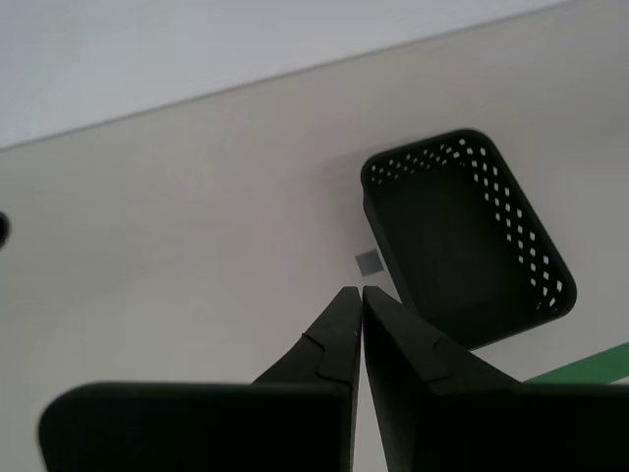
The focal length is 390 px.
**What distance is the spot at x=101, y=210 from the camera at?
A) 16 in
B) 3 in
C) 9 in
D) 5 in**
A

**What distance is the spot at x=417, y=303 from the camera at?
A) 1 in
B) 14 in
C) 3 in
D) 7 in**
B

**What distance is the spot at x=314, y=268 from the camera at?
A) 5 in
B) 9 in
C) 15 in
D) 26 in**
C

